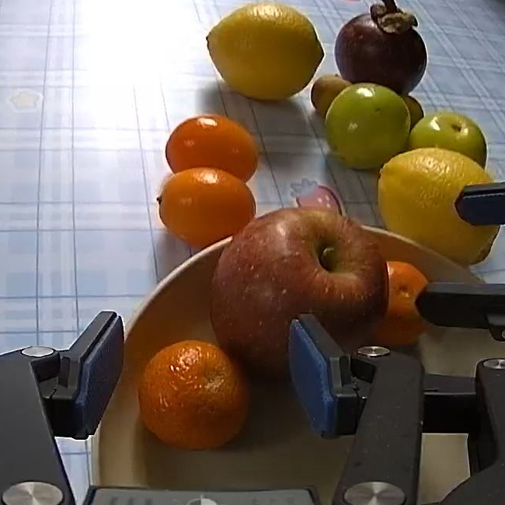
Would cropping away the right half of this picture keep the part of the plate near <165, 315> in view?
yes
If the plate near <165, 315> were pushed a little toward the left edge of the frame, would it get farther from the centre?
yes
